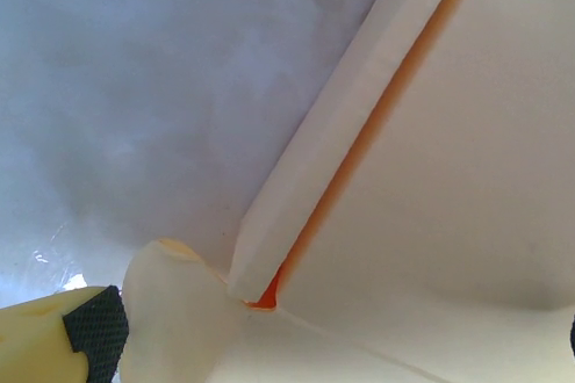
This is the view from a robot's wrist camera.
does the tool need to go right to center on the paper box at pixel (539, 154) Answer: yes
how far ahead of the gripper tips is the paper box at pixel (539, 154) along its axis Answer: Roughly 2.6 cm.
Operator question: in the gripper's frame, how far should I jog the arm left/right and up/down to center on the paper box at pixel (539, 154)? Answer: 4.4 cm right; 2.4 cm up.
